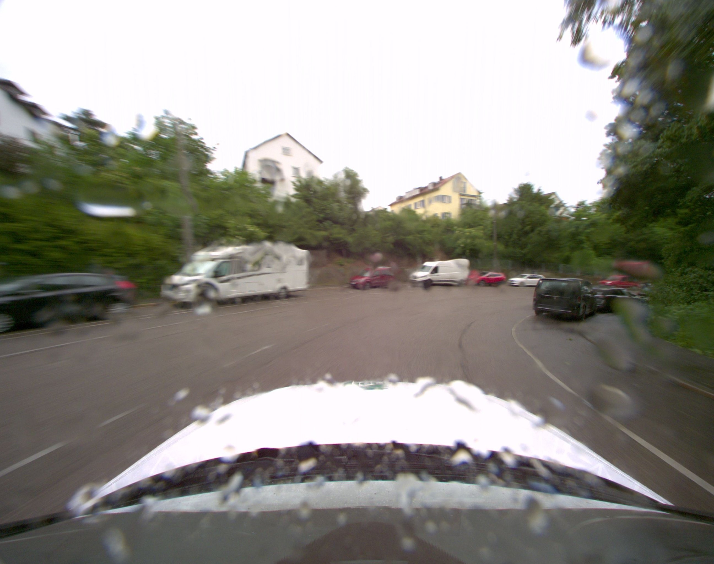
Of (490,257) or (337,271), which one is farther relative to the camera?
(490,257)

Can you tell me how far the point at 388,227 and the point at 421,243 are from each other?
4.39 m

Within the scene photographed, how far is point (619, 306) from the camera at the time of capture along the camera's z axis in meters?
15.7

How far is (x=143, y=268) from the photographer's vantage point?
1276 cm

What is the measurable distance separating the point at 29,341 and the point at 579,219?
46.8 metres

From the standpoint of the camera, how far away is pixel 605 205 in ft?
49.8

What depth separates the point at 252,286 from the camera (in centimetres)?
1311

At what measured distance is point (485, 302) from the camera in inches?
673

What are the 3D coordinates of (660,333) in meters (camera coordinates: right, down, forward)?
(8.75, 1.54, 7.83)

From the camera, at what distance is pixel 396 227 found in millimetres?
33304

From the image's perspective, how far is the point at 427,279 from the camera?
26498mm

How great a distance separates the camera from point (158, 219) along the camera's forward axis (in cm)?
1660

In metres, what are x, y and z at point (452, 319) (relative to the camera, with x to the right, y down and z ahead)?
(3.55, 1.51, 10.53)

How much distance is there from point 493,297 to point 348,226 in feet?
51.4

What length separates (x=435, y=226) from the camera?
3965 cm

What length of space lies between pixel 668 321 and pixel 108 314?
16.6 meters

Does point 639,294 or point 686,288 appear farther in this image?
point 639,294

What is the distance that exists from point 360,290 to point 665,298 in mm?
15844

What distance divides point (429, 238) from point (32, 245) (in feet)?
97.0

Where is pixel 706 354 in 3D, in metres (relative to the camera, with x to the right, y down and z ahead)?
(7.57, 1.61, 5.88)

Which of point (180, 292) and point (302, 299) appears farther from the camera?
point (302, 299)

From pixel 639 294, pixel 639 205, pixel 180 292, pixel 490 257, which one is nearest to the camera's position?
pixel 180 292

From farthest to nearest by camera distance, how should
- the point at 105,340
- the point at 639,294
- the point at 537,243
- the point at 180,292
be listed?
1. the point at 537,243
2. the point at 639,294
3. the point at 180,292
4. the point at 105,340
